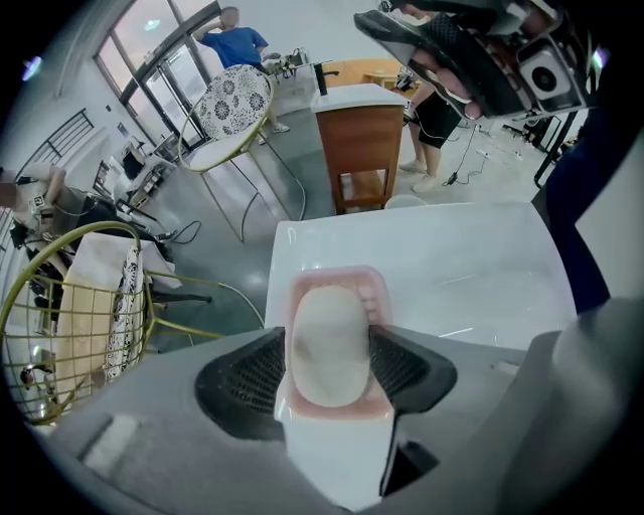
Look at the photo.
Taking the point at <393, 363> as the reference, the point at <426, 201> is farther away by 102.8 centimeters.
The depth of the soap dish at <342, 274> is 14.3 centimeters.
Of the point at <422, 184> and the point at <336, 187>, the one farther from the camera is the point at <422, 184>.
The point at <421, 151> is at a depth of 115.2 centimeters.
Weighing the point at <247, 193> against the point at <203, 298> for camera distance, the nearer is the point at <203, 298>.
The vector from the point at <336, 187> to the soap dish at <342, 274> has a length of 86.8 centimeters.
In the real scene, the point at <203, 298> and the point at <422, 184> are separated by 177.4 centimeters, point to point.
